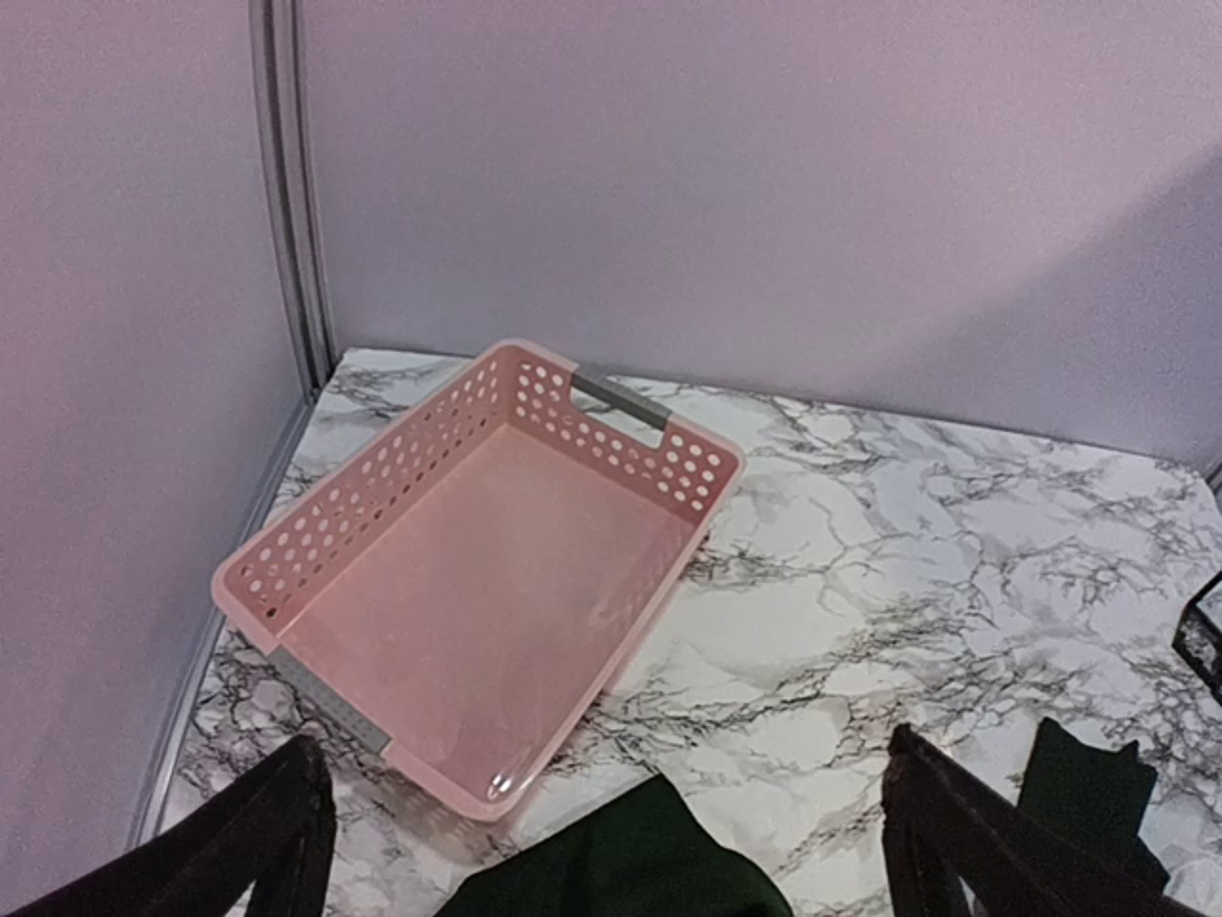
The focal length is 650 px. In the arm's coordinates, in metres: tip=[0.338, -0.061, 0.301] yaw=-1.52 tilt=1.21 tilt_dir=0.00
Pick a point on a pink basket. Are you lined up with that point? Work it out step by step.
Pink basket: pixel (461, 583)
Where the gripper would land, going straight down: (529, 907)
Gap right in the image ≈ -0.060 m
Gap up in the image ≈ 0.208 m
Image right, in the arm's axes = (cos(yaw), sin(yaw)) = (cos(-1.52), sin(-1.52)) = (0.051, -0.999)
Image up, in the arm's axes = (-sin(yaw), cos(yaw)) = (0.999, 0.051)
Move = gap right · image right + gap up · image up = -0.060 · (0.051, -0.999) + 0.208 · (0.999, 0.051) = (0.205, 0.071) m
Target = tip + move = (0.338, -0.061) + (0.205, 0.071) = (0.543, 0.010) m
Length of the move = √(0.205² + 0.071²) = 0.217 m
Lined up (within 0.02 m)? 0.217 ≥ 0.02, so no
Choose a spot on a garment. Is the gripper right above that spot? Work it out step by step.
Garment: pixel (638, 858)
Where the gripper would land, going straight down: (529, 907)
Gap right in the image ≈ 0.057 m
Gap up in the image ≈ 0.028 m
Image right, in the arm's axes = (cos(yaw), sin(yaw)) = (cos(-1.52), sin(-1.52)) = (0.051, -0.999)
Image up, in the arm's axes = (-sin(yaw), cos(yaw)) = (0.999, 0.051)
Move = gap right · image right + gap up · image up = 0.057 · (0.051, -0.999) + 0.028 · (0.999, 0.051) = (0.031, -0.056) m
Target = tip + move = (0.338, -0.061) + (0.031, -0.056) = (0.369, -0.117) m
Length of the move = √(0.031² + (-0.056)²) = 0.064 m
Lined up (within 0.02 m)? 0.064 ≥ 0.02, so no
